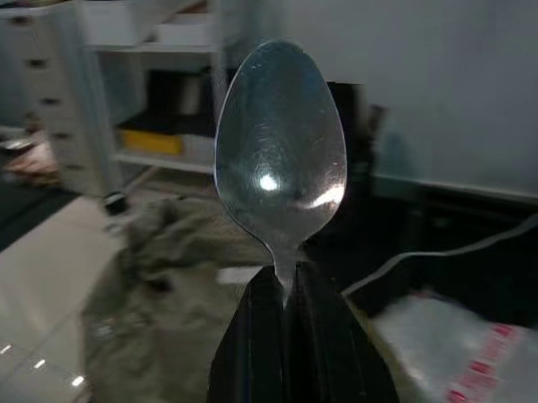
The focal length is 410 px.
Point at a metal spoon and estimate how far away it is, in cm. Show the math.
Location: (279, 154)
Edge pixels: (214, 164), (346, 164)
Span in pixels = 346 - 214 = 132 px
Physical span ~ 4.1 cm
Distance from the camera = focal length * physical span / span in pixels = 410 * 4.1 / 132 = 12.7 cm
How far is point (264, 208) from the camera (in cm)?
12.3
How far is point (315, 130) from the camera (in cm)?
12.6
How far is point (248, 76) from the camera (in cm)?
12.8
